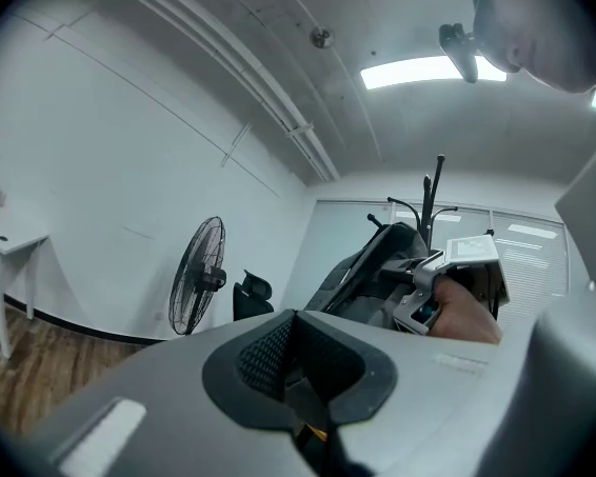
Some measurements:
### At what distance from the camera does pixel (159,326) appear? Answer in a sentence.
Measured from the camera, pixel (159,326) is 108.8 centimeters away.

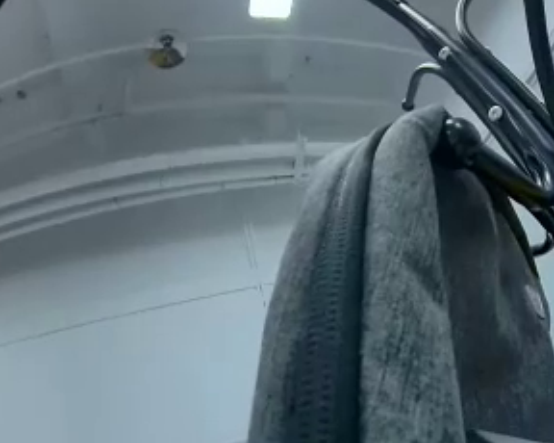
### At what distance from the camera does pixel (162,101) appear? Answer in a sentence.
Measured from the camera, pixel (162,101) is 205.4 centimeters away.

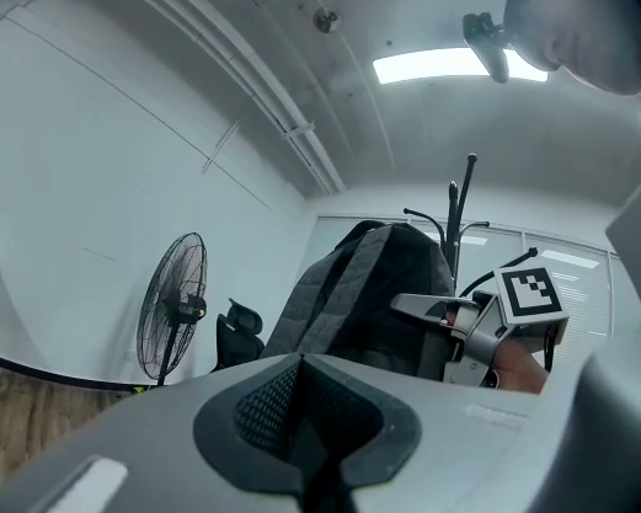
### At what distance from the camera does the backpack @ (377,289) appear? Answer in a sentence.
Measured from the camera, the backpack @ (377,289) is 26.7 centimeters away.

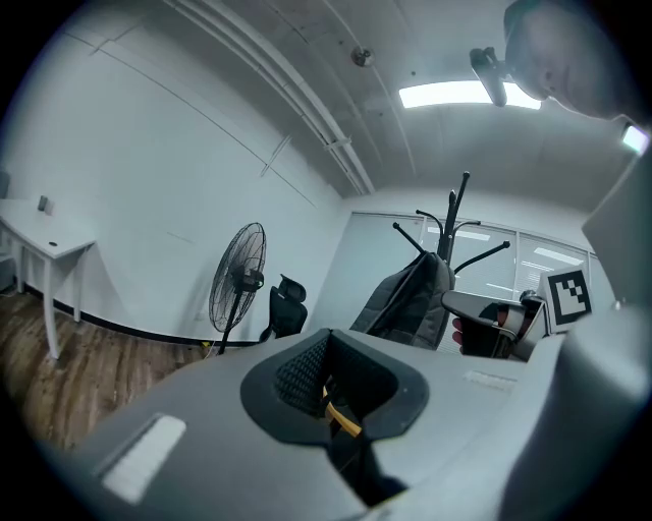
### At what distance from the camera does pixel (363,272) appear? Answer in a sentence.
Measured from the camera, pixel (363,272) is 183.5 centimeters away.

